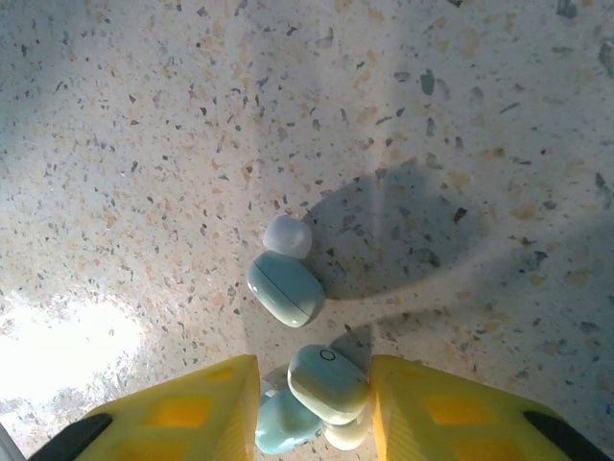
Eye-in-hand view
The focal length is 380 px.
Work out how far pixel x=290, y=284 is from the camera's viewpoint. [millimetres]
Answer: 90 mm
70 mm: is pixel x=87, y=341 farther than that from the camera?
Answer: yes
Pixel x=408, y=137 closer than 40 mm to the lens?
Answer: no
From where this photo was taken, how far away is pixel x=127, y=273? [millimetres]
Answer: 137 mm
